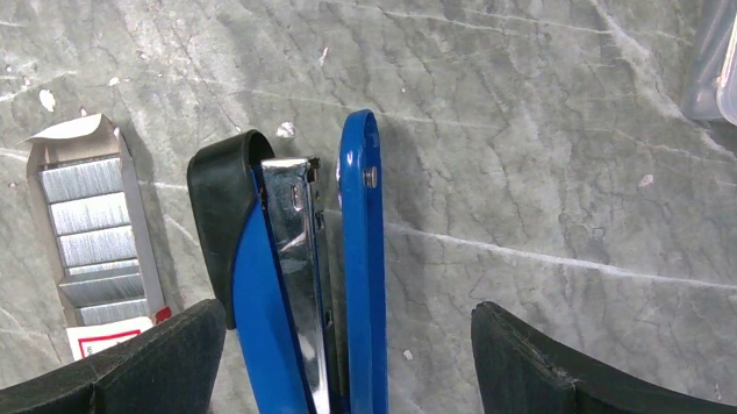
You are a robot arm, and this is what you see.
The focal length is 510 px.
> Am I, at my fingertips, closer than 70 millimetres to the staples at (x=92, y=241)?
No
> Work out how far the gripper fingertips are from the blue stapler at (x=362, y=264).
17 millimetres
